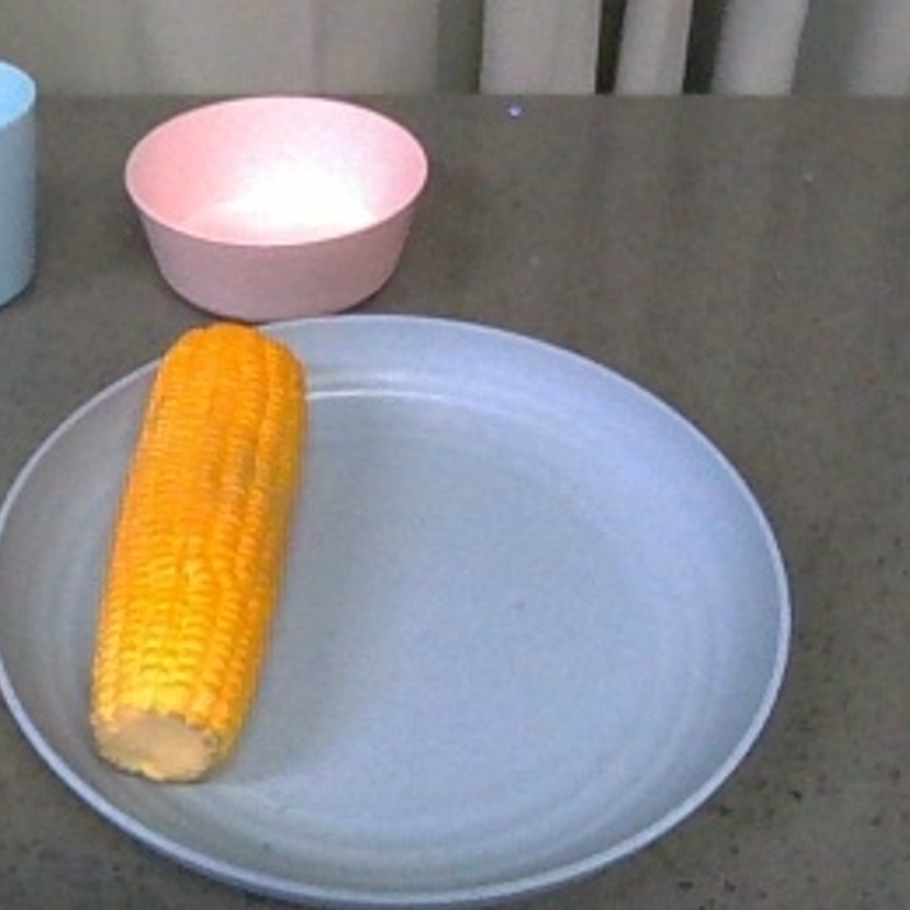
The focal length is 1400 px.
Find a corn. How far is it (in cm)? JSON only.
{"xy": [204, 544], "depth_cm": 37.6}
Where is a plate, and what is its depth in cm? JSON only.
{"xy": [568, 645], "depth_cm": 39.7}
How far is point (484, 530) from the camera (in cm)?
43.7
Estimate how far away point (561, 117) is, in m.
0.700
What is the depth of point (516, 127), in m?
0.693
